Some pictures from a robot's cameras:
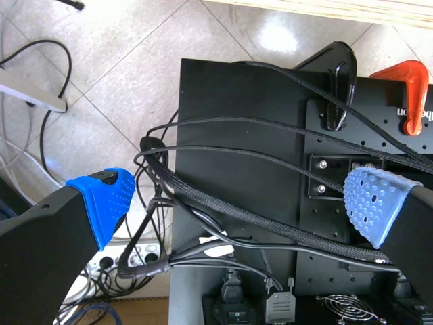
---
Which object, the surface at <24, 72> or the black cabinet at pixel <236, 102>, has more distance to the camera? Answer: surface at <24, 72>
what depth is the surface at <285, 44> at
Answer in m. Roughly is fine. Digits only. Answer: 0.87
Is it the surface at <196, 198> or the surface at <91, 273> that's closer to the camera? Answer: surface at <196, 198>
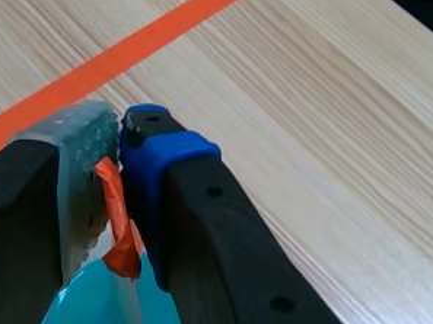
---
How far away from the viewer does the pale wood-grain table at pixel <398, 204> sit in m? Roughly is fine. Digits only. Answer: 0.35
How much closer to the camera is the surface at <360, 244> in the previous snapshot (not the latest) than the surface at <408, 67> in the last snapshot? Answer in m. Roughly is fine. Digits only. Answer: 0.07
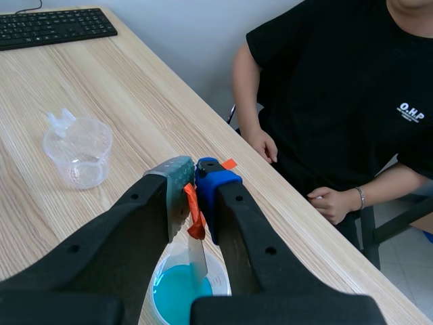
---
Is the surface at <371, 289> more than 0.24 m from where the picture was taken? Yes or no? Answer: yes
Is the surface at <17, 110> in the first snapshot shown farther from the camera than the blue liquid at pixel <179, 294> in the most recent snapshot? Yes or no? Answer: yes
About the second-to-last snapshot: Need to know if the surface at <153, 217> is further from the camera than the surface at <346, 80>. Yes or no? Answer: no
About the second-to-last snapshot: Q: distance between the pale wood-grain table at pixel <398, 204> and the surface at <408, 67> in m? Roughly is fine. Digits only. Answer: 0.11
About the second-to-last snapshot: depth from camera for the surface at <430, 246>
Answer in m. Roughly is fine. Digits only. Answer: 0.34
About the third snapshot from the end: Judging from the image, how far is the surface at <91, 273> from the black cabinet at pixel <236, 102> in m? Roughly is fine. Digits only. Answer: 0.72
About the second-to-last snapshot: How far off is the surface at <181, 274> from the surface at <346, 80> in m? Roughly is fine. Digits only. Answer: 0.31
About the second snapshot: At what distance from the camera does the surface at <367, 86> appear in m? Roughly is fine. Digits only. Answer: 0.38
